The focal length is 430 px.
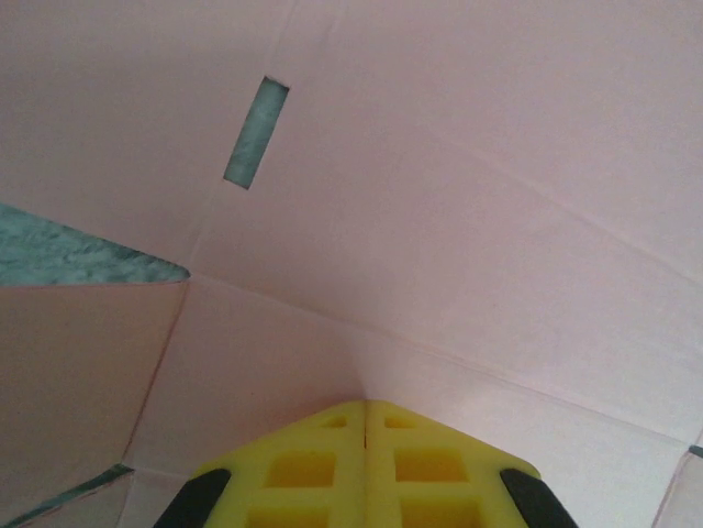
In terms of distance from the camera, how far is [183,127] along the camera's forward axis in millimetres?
78

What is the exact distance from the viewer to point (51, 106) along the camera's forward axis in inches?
2.86

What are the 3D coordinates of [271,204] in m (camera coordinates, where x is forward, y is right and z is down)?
(0.080, -0.016, -0.011)

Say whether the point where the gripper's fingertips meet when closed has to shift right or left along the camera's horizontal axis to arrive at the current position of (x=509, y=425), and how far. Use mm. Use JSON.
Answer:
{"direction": "right", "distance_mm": 37}

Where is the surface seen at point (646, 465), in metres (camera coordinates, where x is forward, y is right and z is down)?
(0.124, 0.085, 0.059)

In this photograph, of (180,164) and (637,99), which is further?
(637,99)

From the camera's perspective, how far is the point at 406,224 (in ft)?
0.291

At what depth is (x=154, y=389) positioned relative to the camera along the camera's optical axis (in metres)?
0.080

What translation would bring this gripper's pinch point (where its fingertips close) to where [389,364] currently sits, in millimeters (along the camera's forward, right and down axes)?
(1, 6, -13)

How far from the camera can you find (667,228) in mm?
112

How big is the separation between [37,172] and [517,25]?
0.097m

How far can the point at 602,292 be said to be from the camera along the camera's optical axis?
0.357 ft

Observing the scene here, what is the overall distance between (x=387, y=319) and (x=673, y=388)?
0.093 m

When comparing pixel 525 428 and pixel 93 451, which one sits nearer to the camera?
pixel 93 451

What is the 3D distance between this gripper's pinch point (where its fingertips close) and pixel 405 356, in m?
0.018

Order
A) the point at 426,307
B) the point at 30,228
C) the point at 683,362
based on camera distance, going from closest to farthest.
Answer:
the point at 30,228 → the point at 426,307 → the point at 683,362

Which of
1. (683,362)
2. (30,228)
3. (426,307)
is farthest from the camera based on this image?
(683,362)

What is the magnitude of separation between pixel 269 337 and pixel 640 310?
0.319 ft

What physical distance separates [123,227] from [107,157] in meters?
0.013

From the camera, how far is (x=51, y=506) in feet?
0.252

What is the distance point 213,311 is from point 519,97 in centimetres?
7.8

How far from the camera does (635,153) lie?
104 millimetres

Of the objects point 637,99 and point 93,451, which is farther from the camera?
point 637,99

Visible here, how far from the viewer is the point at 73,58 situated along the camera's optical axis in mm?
72

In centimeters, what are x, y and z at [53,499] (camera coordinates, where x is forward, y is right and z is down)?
(7.6, -5.4, 4.2)

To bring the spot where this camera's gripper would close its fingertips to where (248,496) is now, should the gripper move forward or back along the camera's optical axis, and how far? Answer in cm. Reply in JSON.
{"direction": "back", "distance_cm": 3.6}

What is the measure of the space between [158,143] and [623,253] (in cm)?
11.0
